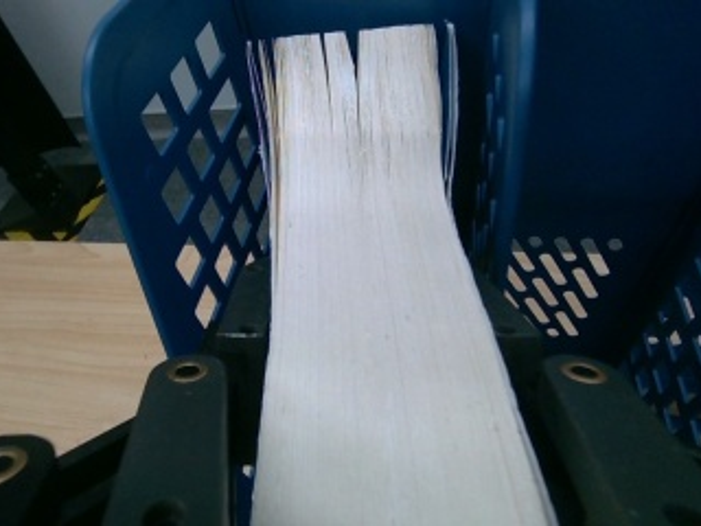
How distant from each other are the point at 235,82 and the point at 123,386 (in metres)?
0.29

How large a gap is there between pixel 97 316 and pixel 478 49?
1.239 ft

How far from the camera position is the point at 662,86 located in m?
0.16

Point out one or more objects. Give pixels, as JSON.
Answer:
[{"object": "book", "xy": [377, 296]}]

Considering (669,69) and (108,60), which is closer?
(108,60)

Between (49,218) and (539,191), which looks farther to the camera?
(49,218)

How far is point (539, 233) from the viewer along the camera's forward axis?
0.22 m

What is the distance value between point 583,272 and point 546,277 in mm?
17

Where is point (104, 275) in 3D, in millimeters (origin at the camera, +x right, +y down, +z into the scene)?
(-229, 11, 425)

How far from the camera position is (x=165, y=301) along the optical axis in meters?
0.11

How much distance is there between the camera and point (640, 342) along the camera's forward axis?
23.4cm

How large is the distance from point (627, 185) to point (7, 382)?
441 mm

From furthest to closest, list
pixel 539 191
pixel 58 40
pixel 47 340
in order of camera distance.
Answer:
pixel 58 40 → pixel 47 340 → pixel 539 191

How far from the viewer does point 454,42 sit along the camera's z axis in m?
0.14

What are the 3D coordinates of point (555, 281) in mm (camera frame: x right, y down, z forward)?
(101, 9, 244)

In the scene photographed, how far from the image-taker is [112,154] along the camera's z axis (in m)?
0.10

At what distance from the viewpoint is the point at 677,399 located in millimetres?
199

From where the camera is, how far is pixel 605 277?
0.763 ft
